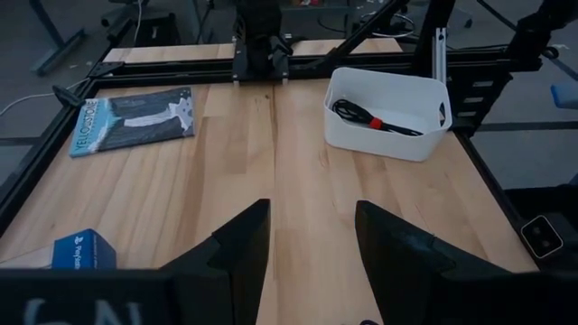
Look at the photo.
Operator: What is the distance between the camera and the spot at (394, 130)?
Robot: I'd say 20.2 in.
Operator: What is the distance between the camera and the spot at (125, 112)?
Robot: I'd say 22.9 in.
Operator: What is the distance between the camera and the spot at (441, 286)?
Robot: I'd say 2.3 in.
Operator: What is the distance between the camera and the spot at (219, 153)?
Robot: I'd say 20.2 in.
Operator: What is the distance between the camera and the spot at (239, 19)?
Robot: I'd say 22.7 in.
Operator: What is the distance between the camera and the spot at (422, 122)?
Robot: I'd say 21.3 in.
